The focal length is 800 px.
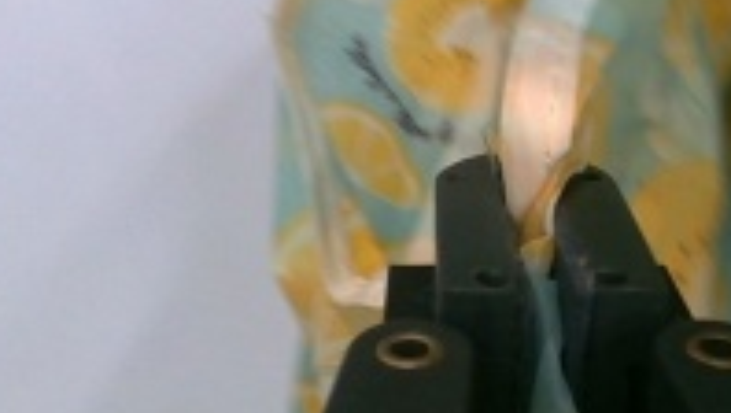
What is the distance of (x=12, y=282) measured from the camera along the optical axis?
10.25 inches

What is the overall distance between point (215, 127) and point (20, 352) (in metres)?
0.09

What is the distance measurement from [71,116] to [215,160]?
2.26 inches

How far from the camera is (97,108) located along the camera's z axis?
10.93 inches

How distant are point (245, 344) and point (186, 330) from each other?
0.063ft

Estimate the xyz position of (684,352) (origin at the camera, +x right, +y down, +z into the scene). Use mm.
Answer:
(28, 13, 69)

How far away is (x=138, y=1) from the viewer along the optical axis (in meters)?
0.29

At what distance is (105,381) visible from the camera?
241 millimetres

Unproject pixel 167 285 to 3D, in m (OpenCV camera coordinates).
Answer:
(-0.058, 0.024, 0.247)

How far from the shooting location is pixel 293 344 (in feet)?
0.76

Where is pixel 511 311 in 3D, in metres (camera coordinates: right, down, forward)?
(0.015, 0.010, 0.079)

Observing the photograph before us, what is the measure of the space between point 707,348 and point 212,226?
0.20 metres

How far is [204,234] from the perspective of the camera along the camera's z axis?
251 mm

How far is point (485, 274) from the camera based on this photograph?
0.271ft

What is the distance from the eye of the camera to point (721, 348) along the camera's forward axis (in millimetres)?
71

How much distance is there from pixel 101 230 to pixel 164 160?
2.9 centimetres

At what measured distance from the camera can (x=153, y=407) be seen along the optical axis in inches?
9.23
